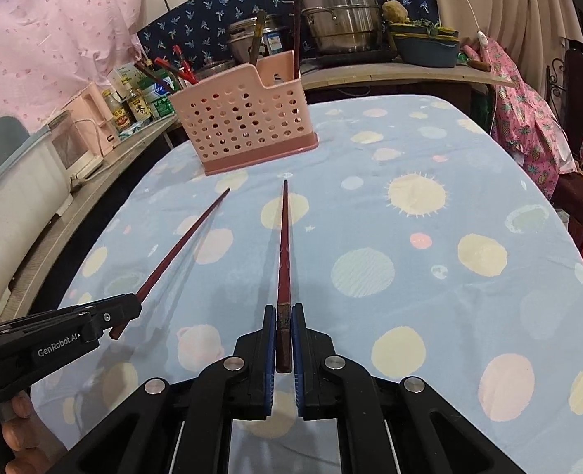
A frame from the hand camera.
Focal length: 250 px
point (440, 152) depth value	27.5 cm
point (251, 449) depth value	11.6 cm
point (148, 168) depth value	61.8 cm
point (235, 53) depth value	78.8 cm
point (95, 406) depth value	14.9 cm
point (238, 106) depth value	31.1 cm
